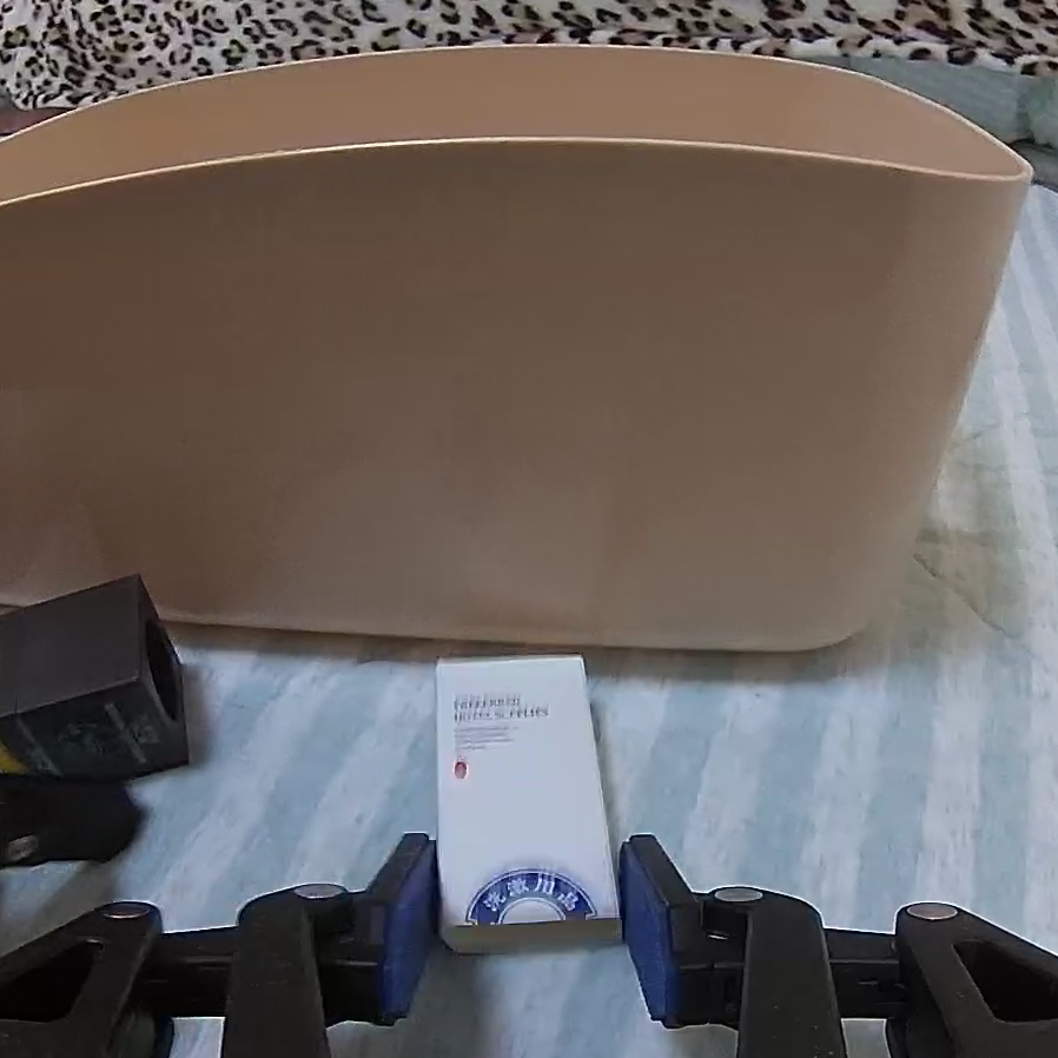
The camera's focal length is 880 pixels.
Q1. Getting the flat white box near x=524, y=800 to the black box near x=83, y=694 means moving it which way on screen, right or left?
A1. Left.

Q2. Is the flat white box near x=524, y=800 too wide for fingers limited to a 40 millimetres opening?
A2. No.

